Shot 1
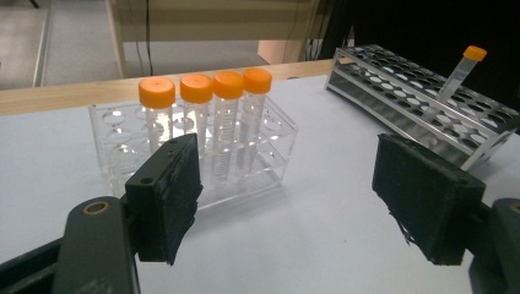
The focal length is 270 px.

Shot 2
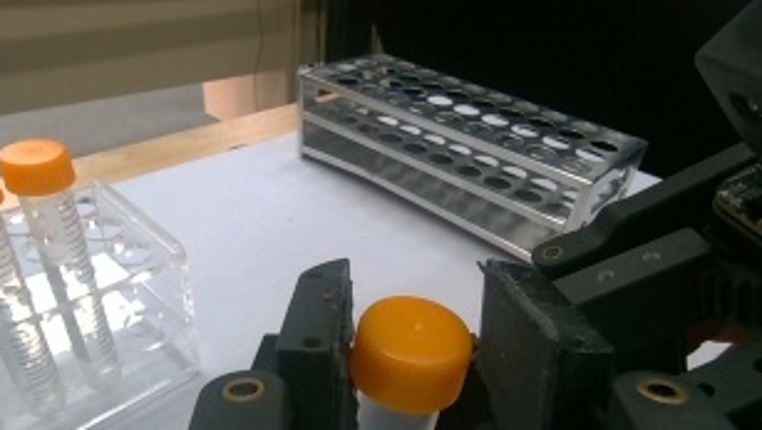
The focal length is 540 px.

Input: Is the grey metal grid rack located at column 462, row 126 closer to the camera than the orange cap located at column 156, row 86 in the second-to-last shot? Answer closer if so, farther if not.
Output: farther
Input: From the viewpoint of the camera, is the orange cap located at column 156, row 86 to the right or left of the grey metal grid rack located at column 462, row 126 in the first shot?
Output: left
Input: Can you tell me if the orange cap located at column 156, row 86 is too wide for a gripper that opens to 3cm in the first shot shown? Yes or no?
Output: No
